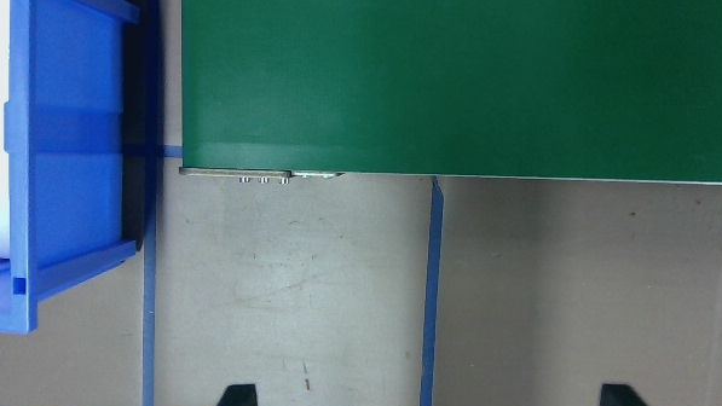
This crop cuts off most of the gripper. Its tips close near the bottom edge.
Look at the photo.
The lateral move that lines the hand up with the blue plastic bin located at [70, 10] is 227 millimetres to the left.
The forward offset of the blue plastic bin from the gripper's fingertips along the gripper's pointing direction is 229 millimetres.
